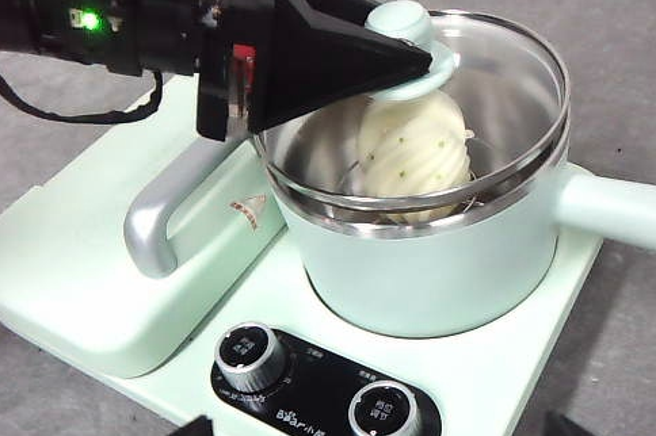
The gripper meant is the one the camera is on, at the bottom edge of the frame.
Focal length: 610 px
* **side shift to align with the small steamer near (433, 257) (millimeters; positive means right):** +26
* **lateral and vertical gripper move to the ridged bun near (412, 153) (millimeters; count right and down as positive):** (+19, -23)
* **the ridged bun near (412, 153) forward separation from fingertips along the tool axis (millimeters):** 215
